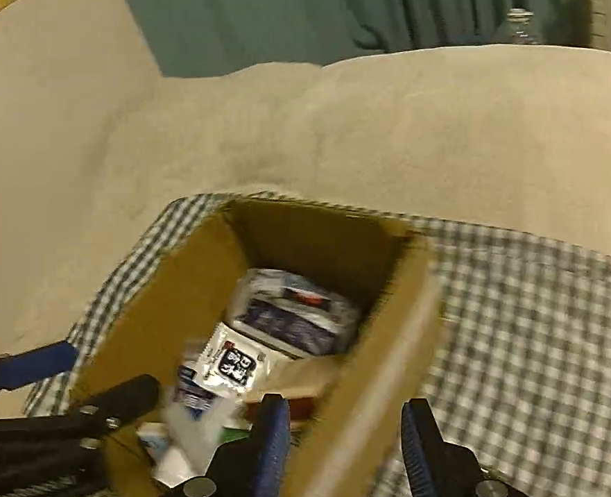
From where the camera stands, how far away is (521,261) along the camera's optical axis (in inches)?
15.51

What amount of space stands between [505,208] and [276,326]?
27.8 centimetres

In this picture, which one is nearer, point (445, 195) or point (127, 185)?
point (445, 195)

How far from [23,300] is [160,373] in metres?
0.623

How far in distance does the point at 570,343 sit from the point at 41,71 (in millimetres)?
1073

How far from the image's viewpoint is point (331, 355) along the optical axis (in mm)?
343

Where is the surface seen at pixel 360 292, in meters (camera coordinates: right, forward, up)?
(0.050, 0.384, -0.040)

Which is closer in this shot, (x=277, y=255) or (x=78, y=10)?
(x=277, y=255)

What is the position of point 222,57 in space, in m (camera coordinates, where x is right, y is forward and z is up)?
(-0.275, 1.283, 0.623)

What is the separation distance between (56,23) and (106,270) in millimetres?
638

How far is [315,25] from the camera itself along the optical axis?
5.342ft

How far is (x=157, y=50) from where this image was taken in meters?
1.080

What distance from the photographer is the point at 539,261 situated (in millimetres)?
385

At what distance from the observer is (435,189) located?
487mm

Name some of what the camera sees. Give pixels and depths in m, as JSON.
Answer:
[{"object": "cream blanket", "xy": [485, 131], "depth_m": 0.488}]

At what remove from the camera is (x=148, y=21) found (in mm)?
1031

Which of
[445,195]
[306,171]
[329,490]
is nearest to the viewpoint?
[329,490]

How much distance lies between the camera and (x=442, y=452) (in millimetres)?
83
